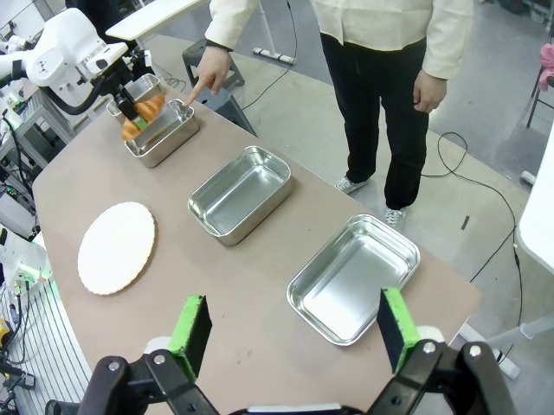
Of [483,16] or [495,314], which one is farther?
[483,16]

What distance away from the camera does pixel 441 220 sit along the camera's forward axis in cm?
137.5

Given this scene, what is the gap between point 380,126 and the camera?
1.82 metres

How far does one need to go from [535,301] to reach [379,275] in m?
1.18

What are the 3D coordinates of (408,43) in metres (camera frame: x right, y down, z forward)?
(0.329, -0.430, 0.662)

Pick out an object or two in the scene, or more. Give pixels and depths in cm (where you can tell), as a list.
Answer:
- golden-brown croissant [143,106]: 67.4 cm
- container [169,130]
- round white plate [117,247]: 61.9 cm

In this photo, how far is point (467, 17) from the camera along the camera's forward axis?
0.48 meters

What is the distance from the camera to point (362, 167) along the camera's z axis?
1.43m

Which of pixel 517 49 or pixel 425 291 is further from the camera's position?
pixel 517 49

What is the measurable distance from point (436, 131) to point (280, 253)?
1.55m

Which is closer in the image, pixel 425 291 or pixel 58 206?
pixel 425 291

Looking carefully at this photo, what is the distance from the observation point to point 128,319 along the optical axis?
52.9cm

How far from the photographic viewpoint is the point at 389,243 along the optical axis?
0.47 metres

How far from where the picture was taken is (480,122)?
5.246ft

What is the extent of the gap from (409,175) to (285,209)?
0.83 m

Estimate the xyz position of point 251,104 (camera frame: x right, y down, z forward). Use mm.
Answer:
(-194, -814, 2226)

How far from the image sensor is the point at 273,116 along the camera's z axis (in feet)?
6.87

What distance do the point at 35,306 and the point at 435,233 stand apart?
1650mm
